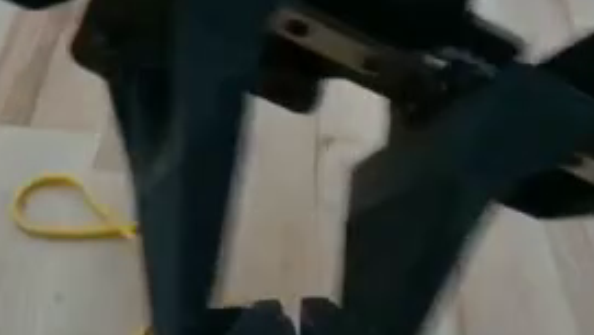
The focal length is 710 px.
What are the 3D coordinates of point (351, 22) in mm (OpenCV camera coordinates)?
(11, -31, 156)

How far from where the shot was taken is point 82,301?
0.758 feet

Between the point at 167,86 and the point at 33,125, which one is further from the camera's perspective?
the point at 33,125

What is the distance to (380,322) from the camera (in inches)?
5.24

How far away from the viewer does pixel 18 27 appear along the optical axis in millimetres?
334

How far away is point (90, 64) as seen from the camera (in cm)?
16.0

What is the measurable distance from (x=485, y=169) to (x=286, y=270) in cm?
12.1

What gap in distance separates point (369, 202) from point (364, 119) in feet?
0.515

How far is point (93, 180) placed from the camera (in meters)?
0.270

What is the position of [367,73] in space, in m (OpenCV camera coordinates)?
(0.016, -0.022, 0.168)

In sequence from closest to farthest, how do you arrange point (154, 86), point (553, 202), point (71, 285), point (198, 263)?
point (198, 263)
point (154, 86)
point (553, 202)
point (71, 285)

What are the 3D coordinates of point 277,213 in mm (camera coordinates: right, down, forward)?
(-8, 18, 272)

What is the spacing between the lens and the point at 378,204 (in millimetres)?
161

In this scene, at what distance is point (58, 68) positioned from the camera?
0.316 meters

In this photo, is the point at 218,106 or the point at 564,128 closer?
the point at 218,106

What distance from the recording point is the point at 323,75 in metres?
0.177

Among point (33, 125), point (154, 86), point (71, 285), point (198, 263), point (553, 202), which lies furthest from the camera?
point (33, 125)

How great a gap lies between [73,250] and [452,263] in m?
0.153

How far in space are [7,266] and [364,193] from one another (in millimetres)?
136

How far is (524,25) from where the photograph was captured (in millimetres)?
399

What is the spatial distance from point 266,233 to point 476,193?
5.12 inches

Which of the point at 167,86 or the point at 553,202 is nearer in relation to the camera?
the point at 167,86
